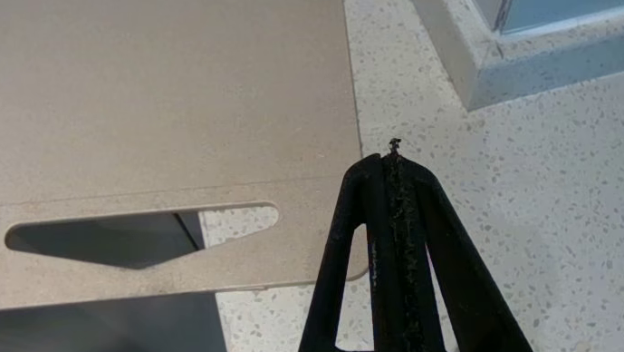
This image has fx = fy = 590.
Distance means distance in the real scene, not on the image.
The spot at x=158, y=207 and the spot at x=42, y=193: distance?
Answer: 69 millimetres
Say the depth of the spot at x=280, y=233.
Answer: 316 millimetres
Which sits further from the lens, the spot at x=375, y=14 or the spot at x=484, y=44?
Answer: the spot at x=375, y=14
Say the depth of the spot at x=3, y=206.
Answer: 335 millimetres
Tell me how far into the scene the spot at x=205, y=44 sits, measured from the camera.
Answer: 379 millimetres
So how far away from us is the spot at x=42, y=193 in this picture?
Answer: 337 millimetres
